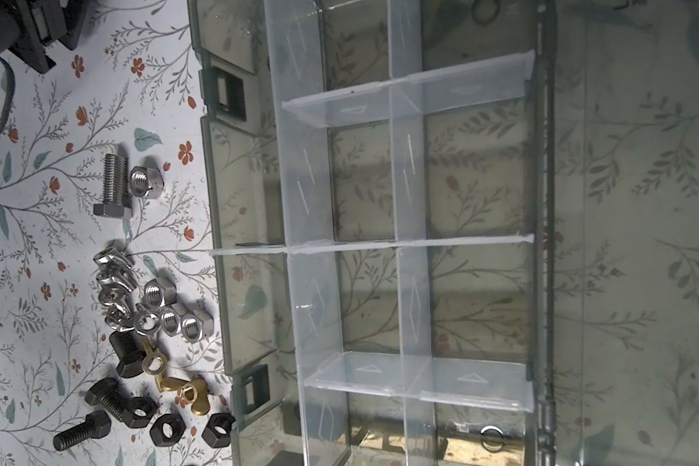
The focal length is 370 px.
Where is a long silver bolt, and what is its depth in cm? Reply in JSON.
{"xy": [114, 207], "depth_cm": 30.7}
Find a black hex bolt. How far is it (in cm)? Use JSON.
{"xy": [96, 427], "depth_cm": 36.0}
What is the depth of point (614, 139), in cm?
19.5
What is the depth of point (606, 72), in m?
0.193
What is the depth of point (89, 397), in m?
0.339
